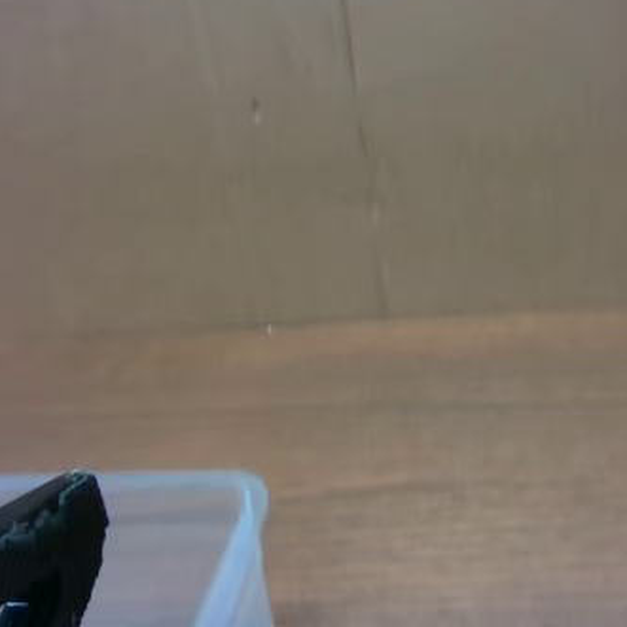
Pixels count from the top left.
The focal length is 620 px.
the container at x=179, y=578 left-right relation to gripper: left
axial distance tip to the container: 16.2 centimetres
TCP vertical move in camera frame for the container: down
